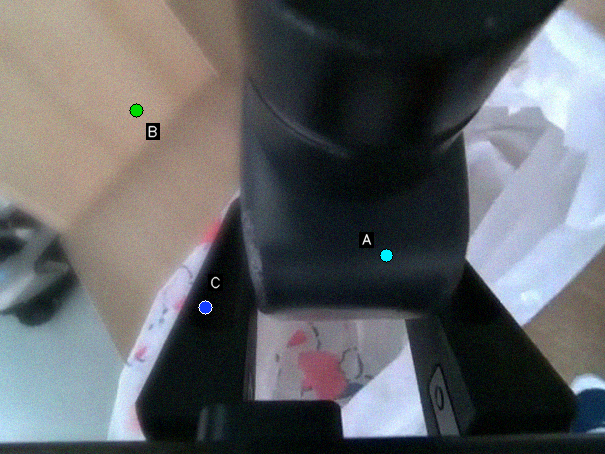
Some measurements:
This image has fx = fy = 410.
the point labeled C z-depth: 8.7 centimeters.
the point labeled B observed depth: 57.4 centimeters.
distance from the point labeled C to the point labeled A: 4.0 centimeters.
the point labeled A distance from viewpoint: 7.2 centimeters.
